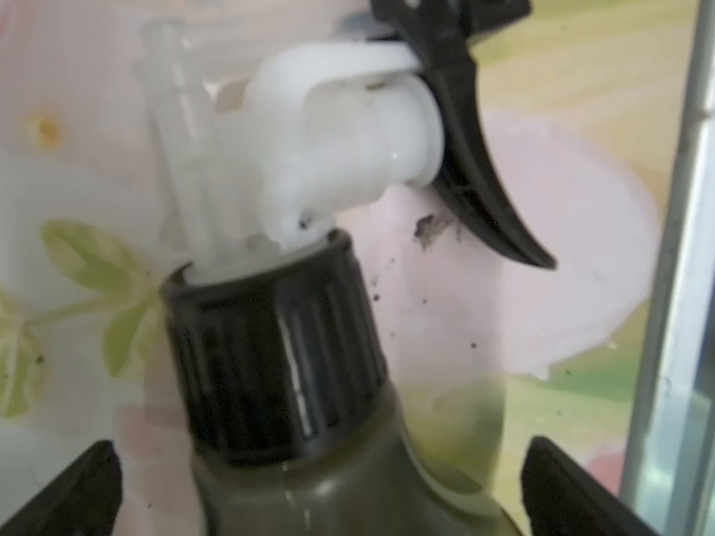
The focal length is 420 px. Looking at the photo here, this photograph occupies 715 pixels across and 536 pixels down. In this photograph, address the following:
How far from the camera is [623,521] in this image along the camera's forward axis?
0.255 ft

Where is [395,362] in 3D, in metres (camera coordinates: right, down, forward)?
(0.009, 0.021, 0.108)

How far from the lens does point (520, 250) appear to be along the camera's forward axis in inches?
3.46

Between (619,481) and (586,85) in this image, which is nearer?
(586,85)

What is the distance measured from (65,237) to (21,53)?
3.7 cm

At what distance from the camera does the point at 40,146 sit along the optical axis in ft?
0.278

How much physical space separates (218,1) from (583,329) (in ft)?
0.352

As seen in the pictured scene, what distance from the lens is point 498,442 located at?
118 mm

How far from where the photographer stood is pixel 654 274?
0.106m

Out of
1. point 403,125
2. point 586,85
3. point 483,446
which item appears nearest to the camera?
point 403,125

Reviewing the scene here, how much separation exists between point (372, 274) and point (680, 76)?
7.5 centimetres

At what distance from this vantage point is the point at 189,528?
0.120 m

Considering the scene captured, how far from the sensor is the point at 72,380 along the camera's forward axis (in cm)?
10.3

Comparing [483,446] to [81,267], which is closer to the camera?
[81,267]

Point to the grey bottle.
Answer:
(333, 523)

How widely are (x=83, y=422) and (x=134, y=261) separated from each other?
0.145ft

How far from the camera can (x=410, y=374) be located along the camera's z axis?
0.109m

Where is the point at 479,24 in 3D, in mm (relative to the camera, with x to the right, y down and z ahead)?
(20, -37, 68)
